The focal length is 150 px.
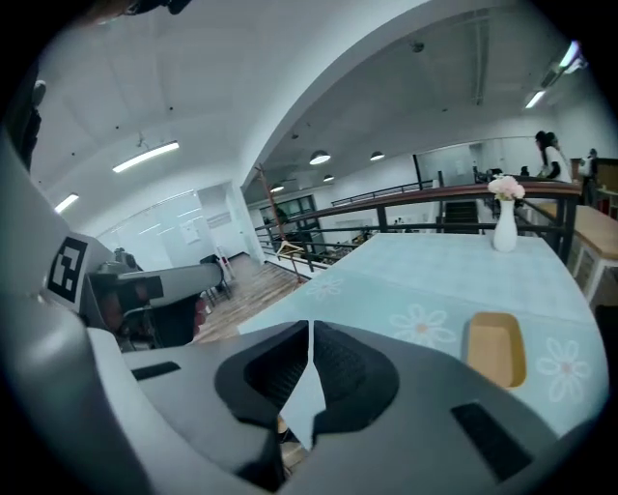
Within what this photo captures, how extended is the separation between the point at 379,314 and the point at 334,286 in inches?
8.82

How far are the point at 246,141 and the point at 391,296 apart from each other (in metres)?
3.193

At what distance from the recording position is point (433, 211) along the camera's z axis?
3.288 m

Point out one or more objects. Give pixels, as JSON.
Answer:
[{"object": "container", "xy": [494, 349]}]

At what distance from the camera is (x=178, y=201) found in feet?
8.484

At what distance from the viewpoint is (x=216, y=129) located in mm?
2355

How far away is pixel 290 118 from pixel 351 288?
1.890m

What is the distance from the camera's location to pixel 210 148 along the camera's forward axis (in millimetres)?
2682

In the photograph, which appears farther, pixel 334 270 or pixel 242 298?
pixel 242 298

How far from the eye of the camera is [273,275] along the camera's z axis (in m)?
2.892

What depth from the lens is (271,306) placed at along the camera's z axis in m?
0.551

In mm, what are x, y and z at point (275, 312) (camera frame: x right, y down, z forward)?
(-129, 232, 508)

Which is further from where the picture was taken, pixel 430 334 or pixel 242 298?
pixel 242 298

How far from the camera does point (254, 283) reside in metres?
2.742

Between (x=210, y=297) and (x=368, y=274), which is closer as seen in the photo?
(x=368, y=274)

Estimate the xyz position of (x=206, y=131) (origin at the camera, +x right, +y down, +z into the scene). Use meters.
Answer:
(-2.274, -2.584, 2.249)

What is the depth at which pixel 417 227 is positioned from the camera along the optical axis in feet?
2.979

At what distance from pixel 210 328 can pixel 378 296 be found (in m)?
2.252
